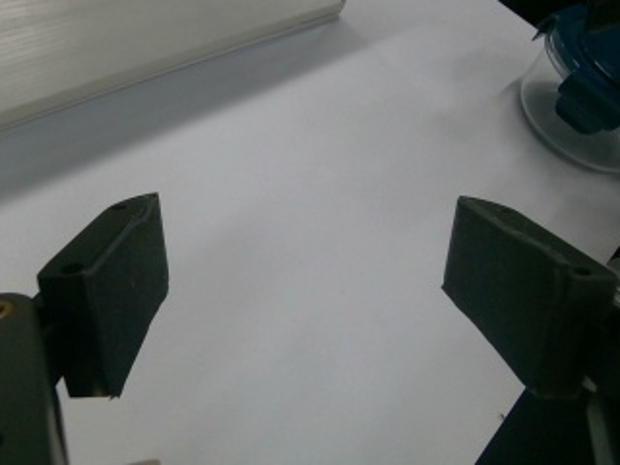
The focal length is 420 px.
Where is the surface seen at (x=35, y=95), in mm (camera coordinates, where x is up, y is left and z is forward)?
(79, 159, 231)

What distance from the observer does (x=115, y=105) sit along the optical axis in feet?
0.854

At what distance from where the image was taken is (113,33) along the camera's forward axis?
0.273 m

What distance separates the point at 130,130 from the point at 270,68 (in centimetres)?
12.3

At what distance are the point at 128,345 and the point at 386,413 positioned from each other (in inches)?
6.49

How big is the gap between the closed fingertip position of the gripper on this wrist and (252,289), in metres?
0.126

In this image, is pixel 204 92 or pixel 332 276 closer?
pixel 332 276

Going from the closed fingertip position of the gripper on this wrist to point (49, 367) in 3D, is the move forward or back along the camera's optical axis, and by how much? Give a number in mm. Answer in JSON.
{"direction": "back", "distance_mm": 45}

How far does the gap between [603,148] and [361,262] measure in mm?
274

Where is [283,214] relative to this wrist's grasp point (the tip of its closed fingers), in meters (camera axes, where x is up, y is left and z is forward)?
(0.007, 0.013, 0.150)

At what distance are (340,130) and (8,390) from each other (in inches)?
11.14

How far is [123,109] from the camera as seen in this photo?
0.261 m

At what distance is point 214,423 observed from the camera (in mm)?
186

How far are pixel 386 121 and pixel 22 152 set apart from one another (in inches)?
9.81

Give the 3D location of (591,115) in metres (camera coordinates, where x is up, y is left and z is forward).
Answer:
(0.087, -0.208, 0.326)

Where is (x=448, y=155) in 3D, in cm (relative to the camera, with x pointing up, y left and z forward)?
(5.9, -10.6, 33.3)

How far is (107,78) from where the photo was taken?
0.835 feet

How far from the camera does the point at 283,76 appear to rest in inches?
12.75

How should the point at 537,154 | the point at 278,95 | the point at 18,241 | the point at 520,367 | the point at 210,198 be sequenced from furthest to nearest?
1. the point at 537,154
2. the point at 278,95
3. the point at 210,198
4. the point at 18,241
5. the point at 520,367

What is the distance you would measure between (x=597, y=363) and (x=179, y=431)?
0.531ft

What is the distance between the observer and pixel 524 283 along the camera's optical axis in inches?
3.37

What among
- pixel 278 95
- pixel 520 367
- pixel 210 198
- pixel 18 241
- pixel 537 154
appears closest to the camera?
pixel 520 367

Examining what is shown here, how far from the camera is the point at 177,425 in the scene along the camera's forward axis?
0.181 metres

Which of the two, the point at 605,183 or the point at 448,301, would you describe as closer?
the point at 448,301

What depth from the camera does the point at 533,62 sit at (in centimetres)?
43.1

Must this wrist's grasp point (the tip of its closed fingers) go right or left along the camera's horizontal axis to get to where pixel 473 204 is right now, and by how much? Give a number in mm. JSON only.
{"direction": "right", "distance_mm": 42}

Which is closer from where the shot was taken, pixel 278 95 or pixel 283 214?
pixel 283 214
